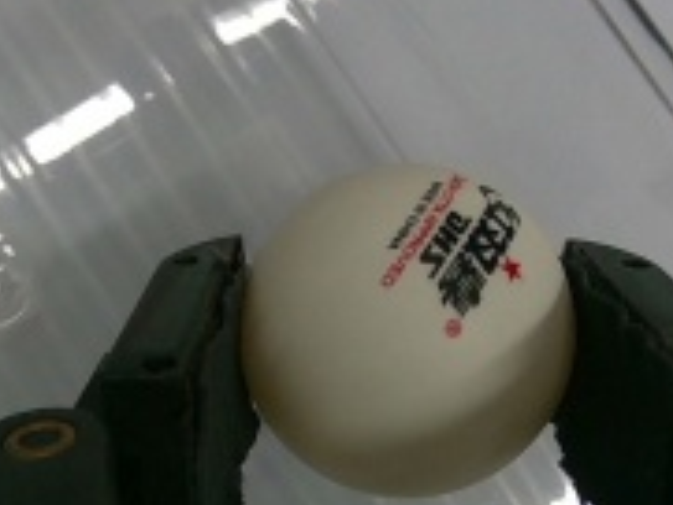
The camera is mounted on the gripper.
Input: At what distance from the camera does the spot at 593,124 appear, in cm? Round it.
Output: 16 cm
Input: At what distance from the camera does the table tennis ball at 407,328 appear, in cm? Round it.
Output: 8 cm
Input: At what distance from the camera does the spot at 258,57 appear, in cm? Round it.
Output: 15 cm
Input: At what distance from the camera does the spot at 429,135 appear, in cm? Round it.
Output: 16 cm
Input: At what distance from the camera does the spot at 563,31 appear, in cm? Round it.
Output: 16 cm
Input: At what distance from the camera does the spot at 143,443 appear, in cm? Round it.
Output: 7 cm
